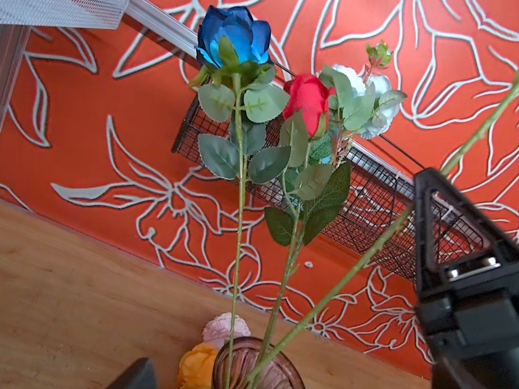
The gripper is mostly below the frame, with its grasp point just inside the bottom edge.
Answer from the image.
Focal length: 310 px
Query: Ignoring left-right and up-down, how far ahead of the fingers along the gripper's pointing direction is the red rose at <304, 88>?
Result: The red rose at <304, 88> is 248 millimetres ahead.
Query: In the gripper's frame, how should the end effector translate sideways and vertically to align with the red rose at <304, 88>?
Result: Shift 16 millimetres right and 37 millimetres up.
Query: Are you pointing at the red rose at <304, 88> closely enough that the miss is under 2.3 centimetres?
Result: No.
